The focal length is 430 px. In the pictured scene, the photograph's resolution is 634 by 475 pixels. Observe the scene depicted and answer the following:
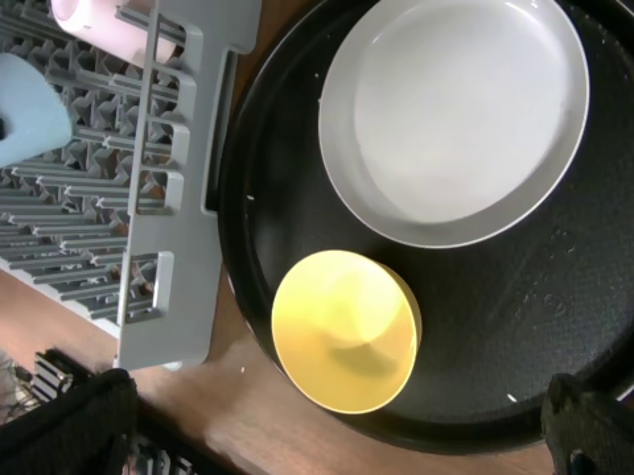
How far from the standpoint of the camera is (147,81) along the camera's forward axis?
13.13 inches

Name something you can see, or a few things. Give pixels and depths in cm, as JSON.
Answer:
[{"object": "pale mint-white round plate", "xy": [455, 119], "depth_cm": 30.4}]

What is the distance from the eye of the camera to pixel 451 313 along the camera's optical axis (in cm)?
31.5

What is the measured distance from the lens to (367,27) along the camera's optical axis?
32.1 centimetres

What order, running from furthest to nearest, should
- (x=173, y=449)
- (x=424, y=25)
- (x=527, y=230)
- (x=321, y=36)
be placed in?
1. (x=173, y=449)
2. (x=321, y=36)
3. (x=424, y=25)
4. (x=527, y=230)

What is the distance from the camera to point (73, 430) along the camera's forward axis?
0.248 ft

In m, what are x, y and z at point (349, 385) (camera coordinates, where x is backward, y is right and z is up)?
(-0.334, 0.026, -0.116)

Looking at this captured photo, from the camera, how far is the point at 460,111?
30.2 centimetres

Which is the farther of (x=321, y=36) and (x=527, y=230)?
(x=321, y=36)

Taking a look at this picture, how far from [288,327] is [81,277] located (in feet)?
1.082

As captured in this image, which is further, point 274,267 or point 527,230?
point 274,267

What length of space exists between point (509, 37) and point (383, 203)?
0.470 feet

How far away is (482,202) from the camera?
0.974 ft

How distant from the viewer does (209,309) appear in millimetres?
441

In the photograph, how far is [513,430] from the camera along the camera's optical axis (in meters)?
0.288

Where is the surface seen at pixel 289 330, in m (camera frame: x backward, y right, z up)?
(-0.347, -0.021, -0.075)

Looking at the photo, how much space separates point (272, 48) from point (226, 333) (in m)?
0.277

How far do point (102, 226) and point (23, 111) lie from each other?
205 mm
